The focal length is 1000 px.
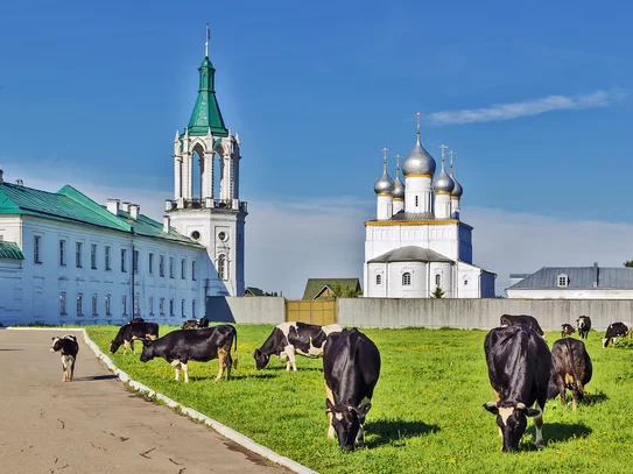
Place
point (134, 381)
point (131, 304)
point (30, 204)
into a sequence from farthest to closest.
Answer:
point (131, 304) > point (30, 204) > point (134, 381)

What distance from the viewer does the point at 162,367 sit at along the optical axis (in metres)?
24.6

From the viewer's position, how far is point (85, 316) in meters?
64.3

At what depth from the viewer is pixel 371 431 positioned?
13.8m

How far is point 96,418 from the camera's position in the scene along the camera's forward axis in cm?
1515

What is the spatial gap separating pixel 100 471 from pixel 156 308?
219 ft

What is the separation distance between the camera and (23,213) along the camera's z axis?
58.0 metres

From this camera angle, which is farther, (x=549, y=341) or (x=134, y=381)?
(x=549, y=341)

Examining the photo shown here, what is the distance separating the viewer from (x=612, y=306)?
192 feet

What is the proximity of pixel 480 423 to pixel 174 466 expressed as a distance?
16.8 feet

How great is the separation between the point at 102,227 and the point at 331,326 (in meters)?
45.3

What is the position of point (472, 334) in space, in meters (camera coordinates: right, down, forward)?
(7.98, 5.00, 51.27)

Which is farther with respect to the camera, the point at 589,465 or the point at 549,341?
the point at 549,341

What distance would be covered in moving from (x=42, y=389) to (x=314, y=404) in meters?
5.86

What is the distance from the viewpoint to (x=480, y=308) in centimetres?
6106

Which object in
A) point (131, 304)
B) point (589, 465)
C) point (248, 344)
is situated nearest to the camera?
point (589, 465)

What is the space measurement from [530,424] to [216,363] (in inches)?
536

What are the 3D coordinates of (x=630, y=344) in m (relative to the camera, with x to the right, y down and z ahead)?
(12.01, 4.11, 38.47)

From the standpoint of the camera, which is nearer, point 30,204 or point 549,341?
point 549,341

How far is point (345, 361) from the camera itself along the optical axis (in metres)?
12.9

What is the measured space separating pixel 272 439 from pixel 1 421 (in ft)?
14.1

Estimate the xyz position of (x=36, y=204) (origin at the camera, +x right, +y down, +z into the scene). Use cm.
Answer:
(-1731, -202, 6201)

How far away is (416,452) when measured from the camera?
12066 millimetres
